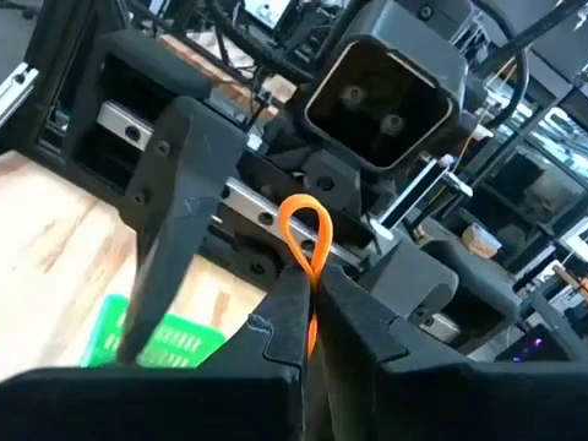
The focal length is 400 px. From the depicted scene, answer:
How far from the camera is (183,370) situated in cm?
3.7

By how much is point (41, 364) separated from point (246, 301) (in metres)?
0.257

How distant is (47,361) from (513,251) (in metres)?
5.545

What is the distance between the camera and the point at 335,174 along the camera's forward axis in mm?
157

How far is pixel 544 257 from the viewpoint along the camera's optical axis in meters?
4.446

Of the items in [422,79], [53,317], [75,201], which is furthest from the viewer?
[75,201]

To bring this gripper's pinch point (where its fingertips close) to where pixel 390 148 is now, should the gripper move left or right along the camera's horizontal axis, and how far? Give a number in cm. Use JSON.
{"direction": "right", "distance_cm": 3.1}

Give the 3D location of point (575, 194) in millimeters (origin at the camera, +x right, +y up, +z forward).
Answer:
(3097, 291, 4481)

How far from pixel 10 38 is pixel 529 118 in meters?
4.773

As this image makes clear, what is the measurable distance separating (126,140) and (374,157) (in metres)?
0.096

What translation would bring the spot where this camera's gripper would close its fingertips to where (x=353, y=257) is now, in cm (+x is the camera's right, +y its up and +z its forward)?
(1.7, 0.2, 5.3)

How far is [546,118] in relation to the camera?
14.166ft

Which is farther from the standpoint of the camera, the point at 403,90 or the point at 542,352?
the point at 542,352

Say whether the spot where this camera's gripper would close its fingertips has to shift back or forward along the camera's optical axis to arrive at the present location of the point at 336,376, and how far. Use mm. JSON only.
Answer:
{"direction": "back", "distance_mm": 26}

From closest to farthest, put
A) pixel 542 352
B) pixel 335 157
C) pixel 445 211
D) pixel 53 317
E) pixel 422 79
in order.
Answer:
pixel 422 79 → pixel 335 157 → pixel 53 317 → pixel 542 352 → pixel 445 211

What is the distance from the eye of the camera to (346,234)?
0.538 feet

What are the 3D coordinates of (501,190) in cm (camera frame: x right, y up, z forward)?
(244.9, 35.6, 478.7)

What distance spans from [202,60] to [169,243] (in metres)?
1.524

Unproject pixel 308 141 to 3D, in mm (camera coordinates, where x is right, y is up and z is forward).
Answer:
(6, 32, 163)

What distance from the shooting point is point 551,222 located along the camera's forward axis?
4.633m

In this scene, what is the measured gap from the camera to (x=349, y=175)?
0.158m

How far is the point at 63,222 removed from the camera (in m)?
0.430

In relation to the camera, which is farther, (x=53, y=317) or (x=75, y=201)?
(x=75, y=201)

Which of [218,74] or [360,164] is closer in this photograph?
[360,164]

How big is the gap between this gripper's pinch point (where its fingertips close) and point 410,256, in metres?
0.046

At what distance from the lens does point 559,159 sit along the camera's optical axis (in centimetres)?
436.4

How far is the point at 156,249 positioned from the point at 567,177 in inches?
211.16
